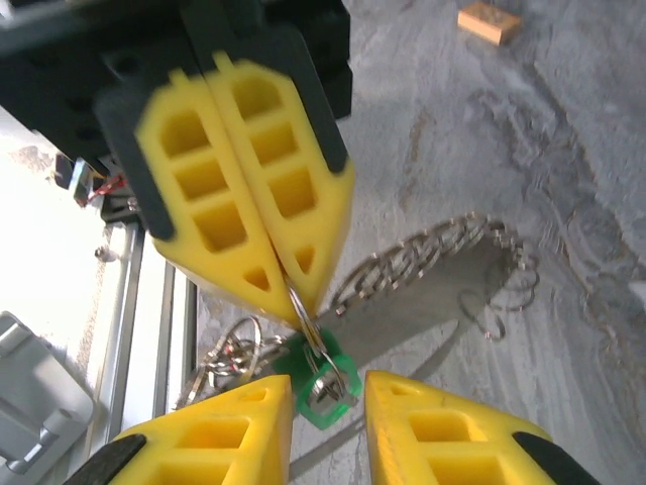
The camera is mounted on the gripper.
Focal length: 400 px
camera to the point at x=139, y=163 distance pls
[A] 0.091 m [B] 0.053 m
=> A
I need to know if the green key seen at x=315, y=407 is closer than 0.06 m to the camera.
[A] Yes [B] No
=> B
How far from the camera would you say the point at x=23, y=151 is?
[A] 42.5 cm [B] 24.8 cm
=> A
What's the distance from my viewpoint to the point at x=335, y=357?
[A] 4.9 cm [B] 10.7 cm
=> B
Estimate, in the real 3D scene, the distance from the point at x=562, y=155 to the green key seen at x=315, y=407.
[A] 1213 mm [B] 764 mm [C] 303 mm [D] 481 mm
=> C
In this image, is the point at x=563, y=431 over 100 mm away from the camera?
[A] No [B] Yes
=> B
